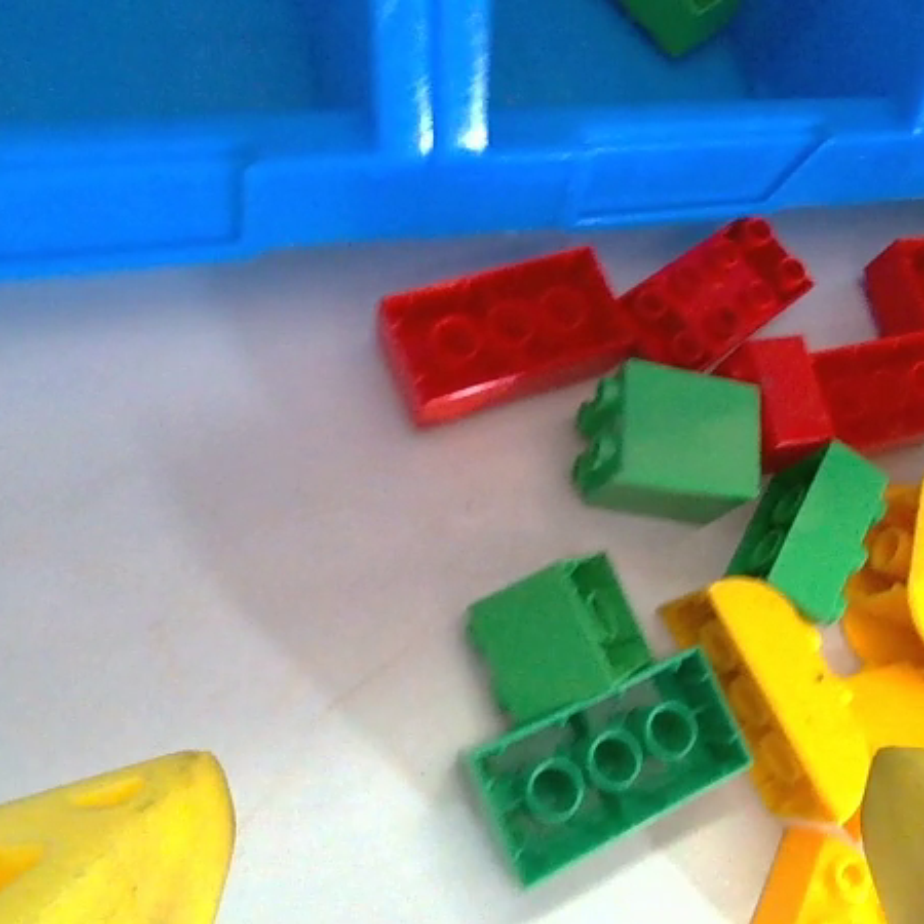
The sideways direction that takes the gripper toward the upturned green brick @ <610, 766> is right.
For the tray @ <288, 198> to end up where the upturned green brick @ <610, 766> is, the camera-frame move is 2.9 inches right, 5.3 inches down and 0.4 inches forward.
The way the upturned green brick @ <610, 766> must go, vertically in the frame, to land at the red bricks @ <502, 329> is up.
If the robot picked up the tray @ <288, 198>, it would carry it to the red bricks @ <502, 329> by moving it to the right in the frame.
